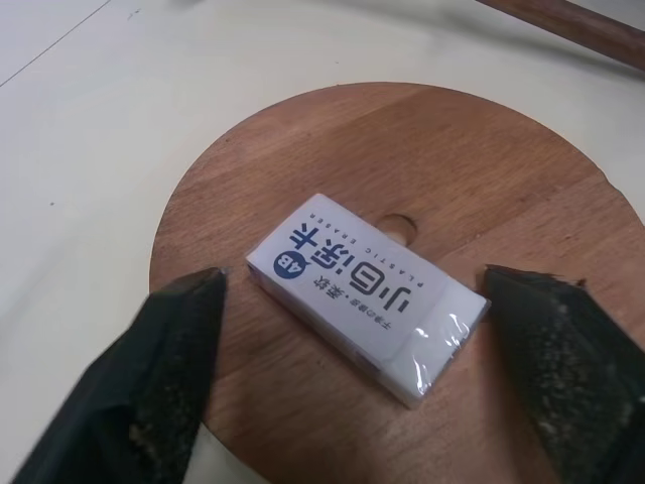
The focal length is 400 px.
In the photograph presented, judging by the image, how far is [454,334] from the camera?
87mm

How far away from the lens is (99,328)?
0.121 m

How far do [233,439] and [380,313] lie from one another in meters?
0.043

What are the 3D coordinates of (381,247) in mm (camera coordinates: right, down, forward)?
(15, 1, 98)

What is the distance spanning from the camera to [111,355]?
0.070 meters

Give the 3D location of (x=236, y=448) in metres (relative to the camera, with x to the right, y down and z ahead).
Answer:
(-0.019, 0.045, 0.088)

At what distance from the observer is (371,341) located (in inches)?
3.39

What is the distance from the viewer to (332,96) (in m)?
0.151

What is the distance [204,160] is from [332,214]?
2.26 inches

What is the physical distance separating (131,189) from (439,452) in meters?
0.134

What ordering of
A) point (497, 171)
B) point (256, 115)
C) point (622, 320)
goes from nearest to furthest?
point (622, 320), point (497, 171), point (256, 115)

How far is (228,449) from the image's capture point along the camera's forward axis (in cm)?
8.8

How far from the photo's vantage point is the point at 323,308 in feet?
0.297

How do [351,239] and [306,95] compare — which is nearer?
[351,239]

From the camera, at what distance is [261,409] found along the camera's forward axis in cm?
9.2

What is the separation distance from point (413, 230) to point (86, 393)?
0.289 ft

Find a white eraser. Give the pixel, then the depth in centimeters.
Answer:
(368, 295), 9.2 centimeters

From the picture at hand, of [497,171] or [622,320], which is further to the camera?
[497,171]
